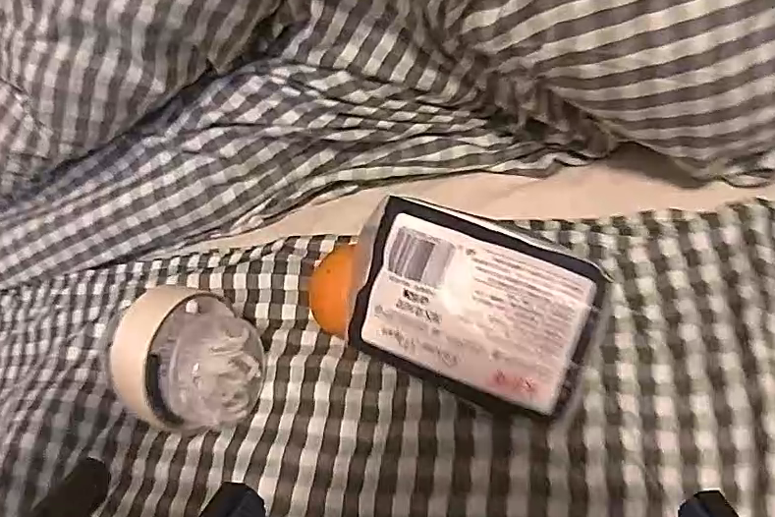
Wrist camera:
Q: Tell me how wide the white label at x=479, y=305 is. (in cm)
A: 6.8cm
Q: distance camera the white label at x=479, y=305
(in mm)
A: 285mm
